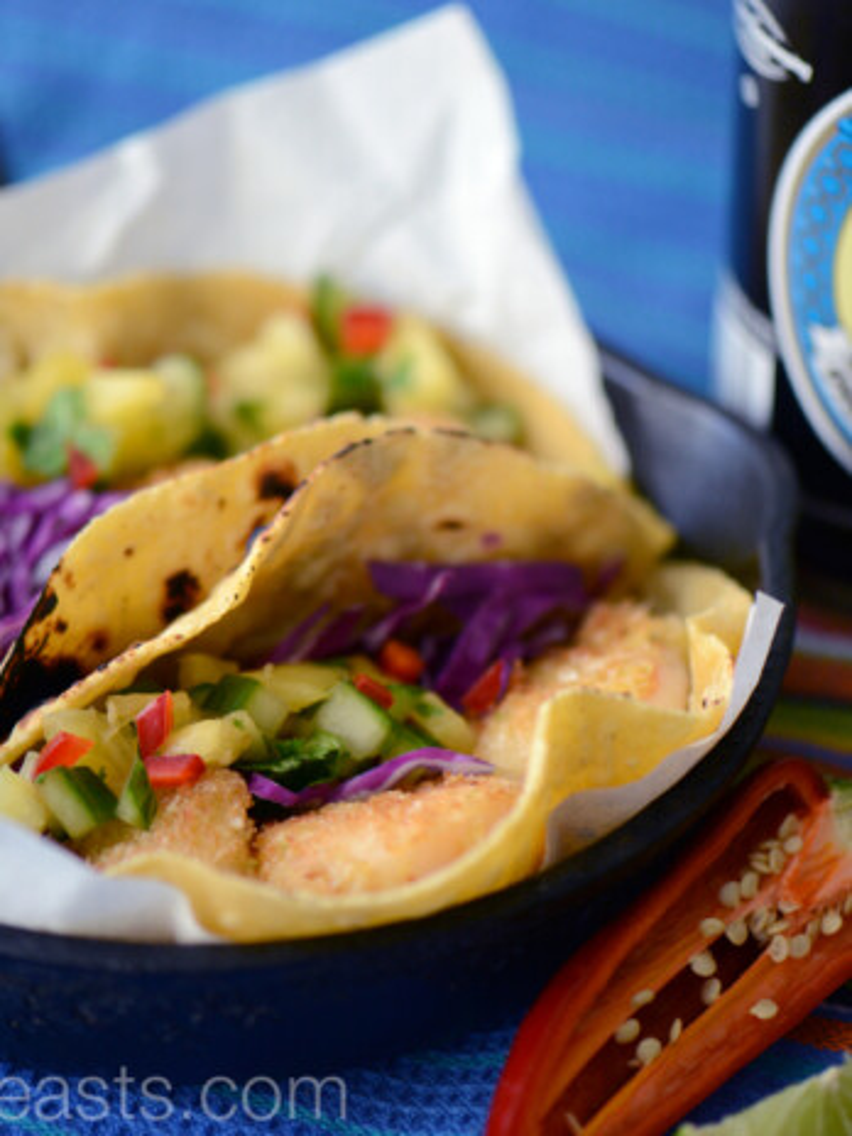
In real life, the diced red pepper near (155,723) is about 1.1 cm long.
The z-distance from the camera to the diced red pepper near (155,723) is 38.0 cm.
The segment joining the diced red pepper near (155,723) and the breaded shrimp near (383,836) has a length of 4.4 cm.
